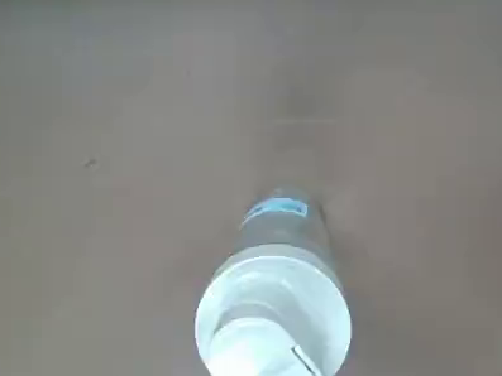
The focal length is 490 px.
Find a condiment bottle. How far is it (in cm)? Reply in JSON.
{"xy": [273, 331], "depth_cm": 15.2}
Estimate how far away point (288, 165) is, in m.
0.396
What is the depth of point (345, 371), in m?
0.429
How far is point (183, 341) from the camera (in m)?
0.424
